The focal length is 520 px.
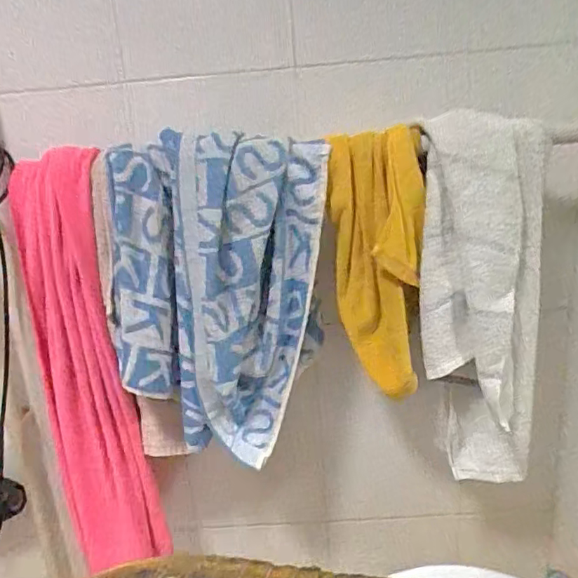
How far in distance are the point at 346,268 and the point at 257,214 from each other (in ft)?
0.472

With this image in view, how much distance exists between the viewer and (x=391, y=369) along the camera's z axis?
720mm

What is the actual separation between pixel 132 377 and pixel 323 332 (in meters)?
0.272

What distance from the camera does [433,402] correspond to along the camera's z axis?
0.718 meters

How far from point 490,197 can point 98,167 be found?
1.557ft

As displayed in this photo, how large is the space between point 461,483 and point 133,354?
50.5 centimetres

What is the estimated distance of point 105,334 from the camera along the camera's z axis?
0.698 meters

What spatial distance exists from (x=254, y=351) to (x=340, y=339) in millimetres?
126

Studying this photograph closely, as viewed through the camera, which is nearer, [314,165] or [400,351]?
[314,165]

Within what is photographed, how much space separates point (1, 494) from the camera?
906mm

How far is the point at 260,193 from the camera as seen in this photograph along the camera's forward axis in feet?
2.142

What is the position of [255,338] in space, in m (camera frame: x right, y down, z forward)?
(-0.046, 0.069, 0.722)

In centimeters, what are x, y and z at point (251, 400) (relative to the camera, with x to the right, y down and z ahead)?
(-5.5, 16.3, 76.0)

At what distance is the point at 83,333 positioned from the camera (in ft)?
2.387

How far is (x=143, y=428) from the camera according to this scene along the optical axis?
74.7 centimetres

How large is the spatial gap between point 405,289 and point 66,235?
1.485 ft

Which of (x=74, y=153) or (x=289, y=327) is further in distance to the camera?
(x=289, y=327)

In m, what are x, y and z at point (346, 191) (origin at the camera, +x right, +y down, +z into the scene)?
(0.071, -0.120, 0.636)

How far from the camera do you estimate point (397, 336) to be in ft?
2.324

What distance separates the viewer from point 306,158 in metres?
0.634

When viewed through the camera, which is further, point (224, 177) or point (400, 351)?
point (400, 351)
